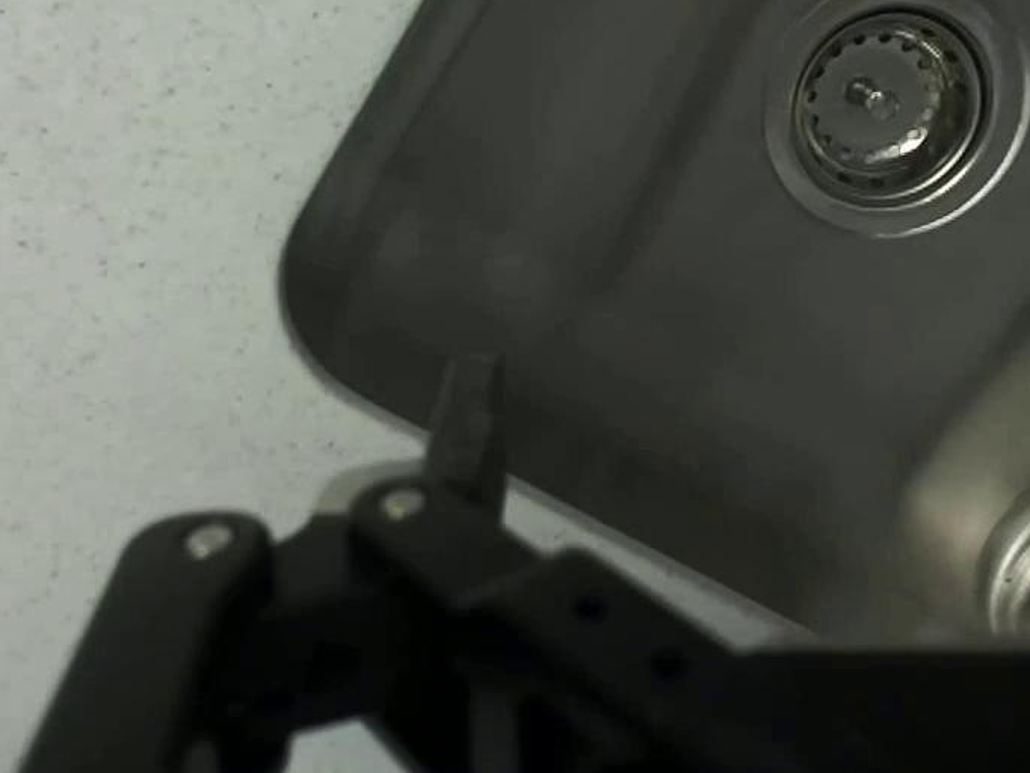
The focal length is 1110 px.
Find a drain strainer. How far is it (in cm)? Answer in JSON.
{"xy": [897, 115], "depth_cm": 48.3}
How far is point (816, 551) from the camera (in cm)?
50.8
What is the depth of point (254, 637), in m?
0.10
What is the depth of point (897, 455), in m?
0.52
